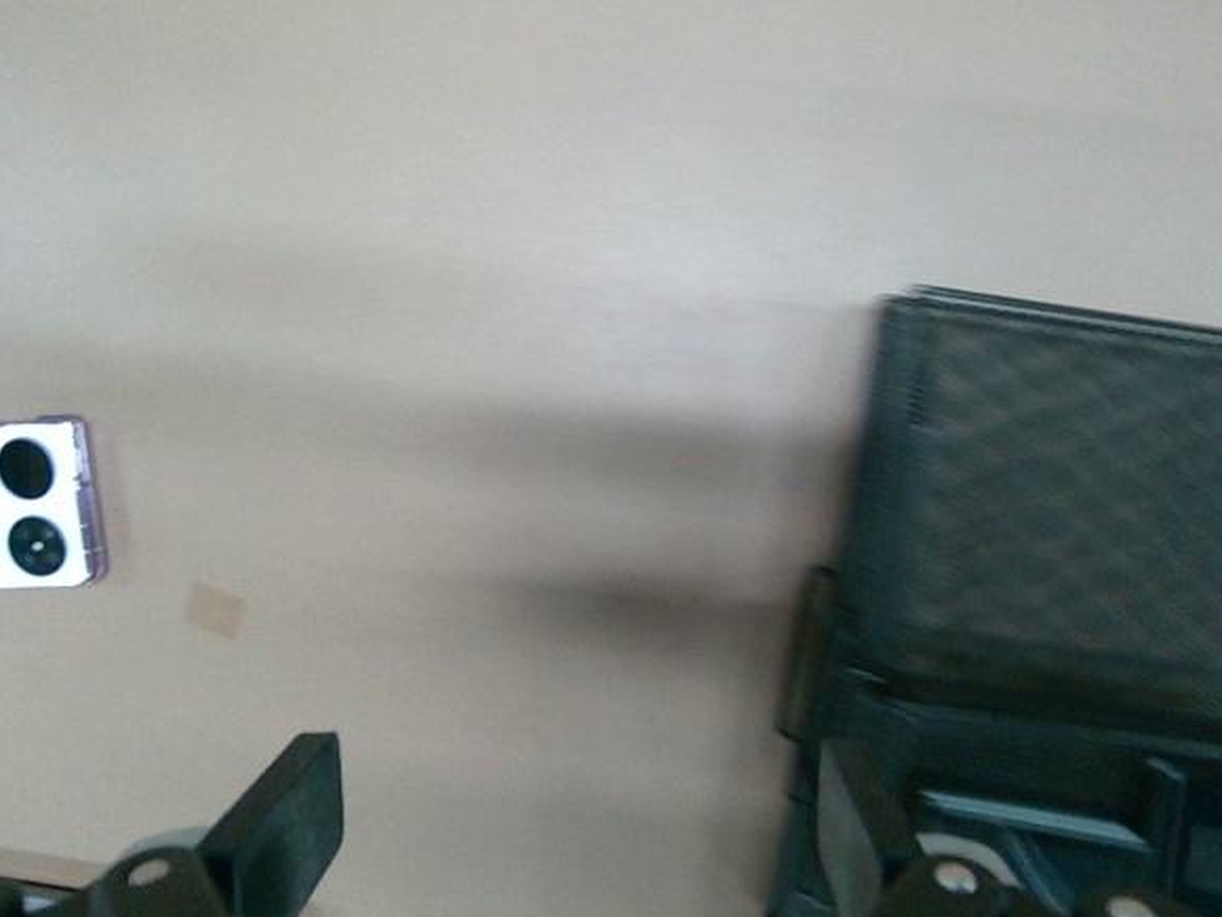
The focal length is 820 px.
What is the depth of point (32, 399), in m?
0.420
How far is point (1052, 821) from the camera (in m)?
0.270
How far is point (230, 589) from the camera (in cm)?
42.6
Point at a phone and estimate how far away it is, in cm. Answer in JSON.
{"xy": [24, 506], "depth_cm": 41.4}
